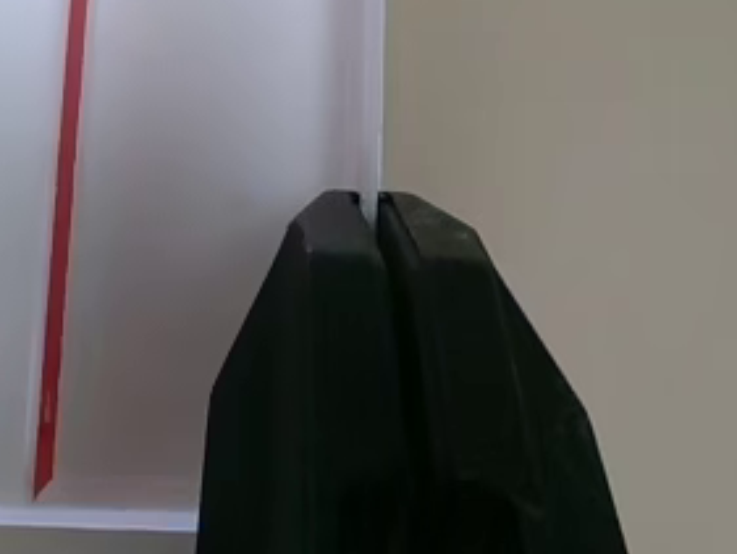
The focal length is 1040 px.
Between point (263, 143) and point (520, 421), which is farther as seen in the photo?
point (263, 143)

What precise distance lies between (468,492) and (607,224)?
0.070m

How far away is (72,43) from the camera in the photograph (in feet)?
0.406

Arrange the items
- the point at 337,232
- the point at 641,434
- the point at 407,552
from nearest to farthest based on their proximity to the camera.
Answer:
the point at 407,552 < the point at 337,232 < the point at 641,434

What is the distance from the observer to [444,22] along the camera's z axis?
141 millimetres

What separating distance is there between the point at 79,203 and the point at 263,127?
24 mm

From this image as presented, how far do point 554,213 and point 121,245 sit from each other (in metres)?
0.056

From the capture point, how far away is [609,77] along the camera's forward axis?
0.141 meters

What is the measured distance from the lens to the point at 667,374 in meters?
0.137

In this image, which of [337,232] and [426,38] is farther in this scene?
[426,38]

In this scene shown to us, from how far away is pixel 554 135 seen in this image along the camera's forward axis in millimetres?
139

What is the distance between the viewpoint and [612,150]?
0.140 metres

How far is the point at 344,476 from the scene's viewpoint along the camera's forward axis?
7.5 cm

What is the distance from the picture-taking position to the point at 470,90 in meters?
0.140

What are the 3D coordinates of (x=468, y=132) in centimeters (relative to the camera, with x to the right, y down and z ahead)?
(1.3, -1.9, 13.8)

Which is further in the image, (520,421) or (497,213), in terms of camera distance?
(497,213)

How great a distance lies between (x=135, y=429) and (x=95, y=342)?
1.1cm

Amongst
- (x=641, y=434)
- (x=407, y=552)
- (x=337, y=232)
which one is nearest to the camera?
(x=407, y=552)

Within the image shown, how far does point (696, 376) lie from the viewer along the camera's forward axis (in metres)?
0.138

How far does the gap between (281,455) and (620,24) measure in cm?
9.1

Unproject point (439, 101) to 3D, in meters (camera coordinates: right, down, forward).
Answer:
(0.009, -0.024, 0.139)

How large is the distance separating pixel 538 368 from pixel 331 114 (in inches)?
1.97

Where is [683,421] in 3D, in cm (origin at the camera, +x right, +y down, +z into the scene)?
(4.0, 1.8, 13.6)
